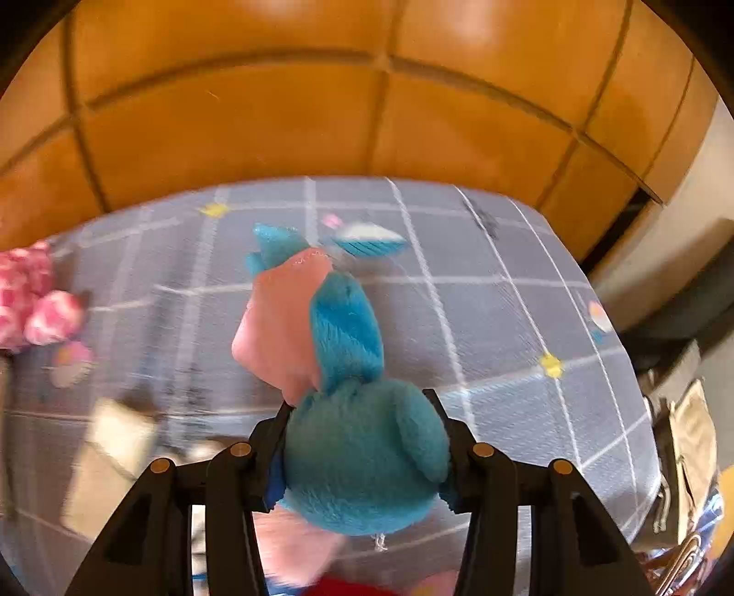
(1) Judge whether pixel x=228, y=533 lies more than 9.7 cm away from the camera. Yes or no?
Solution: no
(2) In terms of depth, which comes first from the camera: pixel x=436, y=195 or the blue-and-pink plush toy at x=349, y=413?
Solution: The blue-and-pink plush toy at x=349, y=413, it seems.
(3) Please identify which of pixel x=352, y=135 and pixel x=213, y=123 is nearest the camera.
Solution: Closer: pixel x=213, y=123
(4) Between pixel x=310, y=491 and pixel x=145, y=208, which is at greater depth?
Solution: Pixel x=145, y=208, I'd say.
